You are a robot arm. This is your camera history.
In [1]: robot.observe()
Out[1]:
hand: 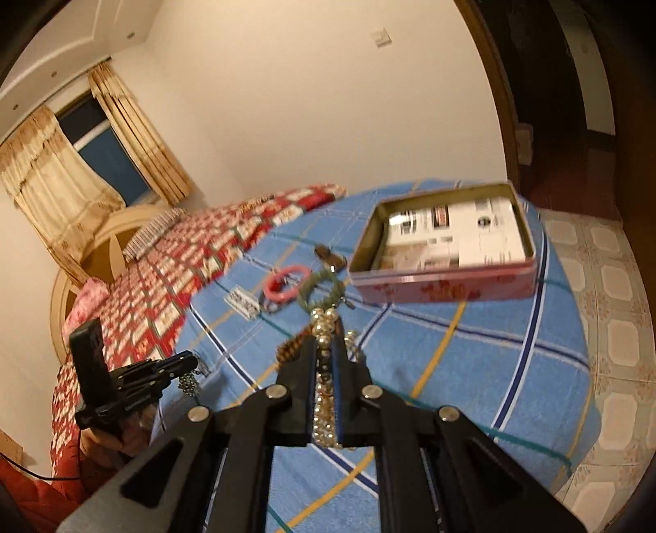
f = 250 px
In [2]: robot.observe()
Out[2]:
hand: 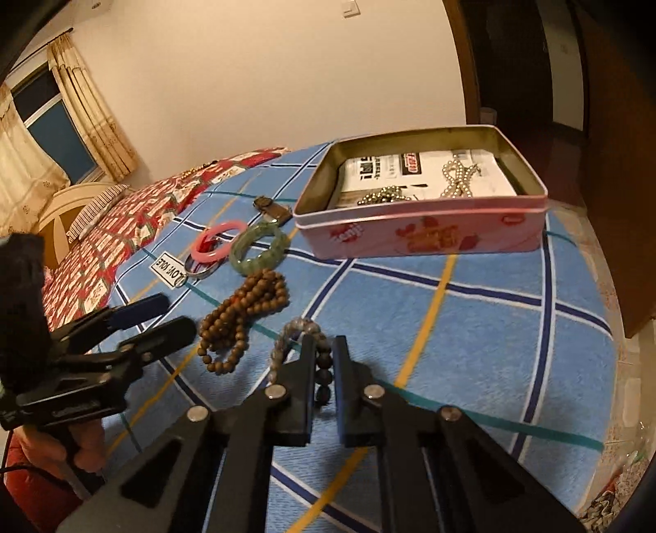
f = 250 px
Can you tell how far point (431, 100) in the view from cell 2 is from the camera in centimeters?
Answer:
89.4cm
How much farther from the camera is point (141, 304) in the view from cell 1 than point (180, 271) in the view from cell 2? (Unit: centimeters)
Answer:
44.7cm
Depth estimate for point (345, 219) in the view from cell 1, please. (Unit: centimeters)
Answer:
44.1cm
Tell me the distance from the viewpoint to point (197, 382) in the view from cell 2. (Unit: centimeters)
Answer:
17.0cm
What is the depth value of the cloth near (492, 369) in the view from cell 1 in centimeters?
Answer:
16.1cm
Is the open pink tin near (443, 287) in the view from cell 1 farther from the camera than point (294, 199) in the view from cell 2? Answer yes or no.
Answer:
No
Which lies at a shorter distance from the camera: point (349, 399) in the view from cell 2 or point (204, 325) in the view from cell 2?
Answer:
Point (349, 399) in the view from cell 2
